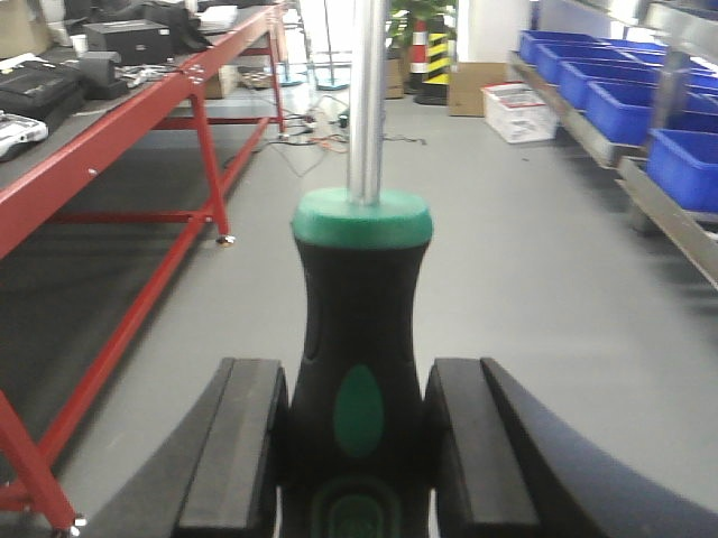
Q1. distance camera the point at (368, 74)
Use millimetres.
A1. Close to 83 millimetres.

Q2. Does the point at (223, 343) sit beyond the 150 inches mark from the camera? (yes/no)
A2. no

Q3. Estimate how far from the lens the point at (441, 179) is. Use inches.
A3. 116.9 inches or so.

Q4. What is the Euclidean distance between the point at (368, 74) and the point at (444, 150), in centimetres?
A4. They're about 334.3 centimetres apart.

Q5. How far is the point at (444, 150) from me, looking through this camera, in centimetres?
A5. 333.4 centimetres, roughly.

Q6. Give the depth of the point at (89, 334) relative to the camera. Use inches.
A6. Estimated at 77.1 inches.

